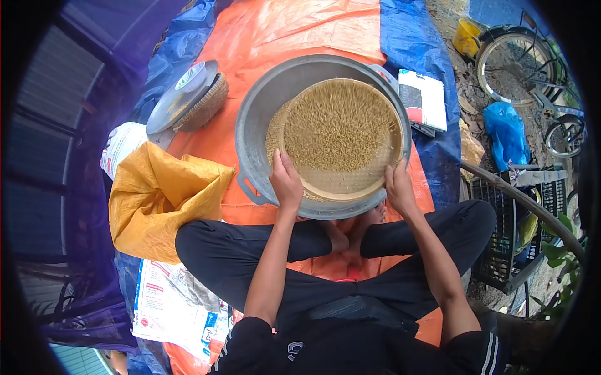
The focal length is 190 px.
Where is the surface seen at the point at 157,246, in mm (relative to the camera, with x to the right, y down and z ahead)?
(-363, 154, 377)

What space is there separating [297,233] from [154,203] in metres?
0.51

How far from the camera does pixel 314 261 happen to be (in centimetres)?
64.9

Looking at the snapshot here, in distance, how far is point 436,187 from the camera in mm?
579

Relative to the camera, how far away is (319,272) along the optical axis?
64.1cm

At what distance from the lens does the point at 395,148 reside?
0.39 metres

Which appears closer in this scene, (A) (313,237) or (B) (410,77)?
(A) (313,237)

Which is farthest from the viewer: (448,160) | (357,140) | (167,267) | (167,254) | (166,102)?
(166,102)

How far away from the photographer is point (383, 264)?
0.62 metres

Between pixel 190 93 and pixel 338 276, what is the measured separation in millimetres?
1049

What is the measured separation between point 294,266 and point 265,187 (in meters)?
0.32

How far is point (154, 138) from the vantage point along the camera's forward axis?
0.71 metres

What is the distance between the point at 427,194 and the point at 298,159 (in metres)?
0.51

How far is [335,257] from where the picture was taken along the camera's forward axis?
64.8 centimetres

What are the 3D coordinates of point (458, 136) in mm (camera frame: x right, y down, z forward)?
(629, -196, 543)

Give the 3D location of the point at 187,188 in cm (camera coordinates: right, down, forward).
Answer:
(-32.8, 0.6, 50.3)

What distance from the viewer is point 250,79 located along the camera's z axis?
753mm

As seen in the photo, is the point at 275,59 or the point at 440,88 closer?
the point at 440,88

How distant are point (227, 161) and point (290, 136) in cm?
42.4

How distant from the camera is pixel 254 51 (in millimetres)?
778

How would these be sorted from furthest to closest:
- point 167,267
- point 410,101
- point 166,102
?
point 166,102
point 167,267
point 410,101

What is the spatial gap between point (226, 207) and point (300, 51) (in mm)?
777

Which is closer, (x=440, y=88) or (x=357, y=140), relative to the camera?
(x=357, y=140)
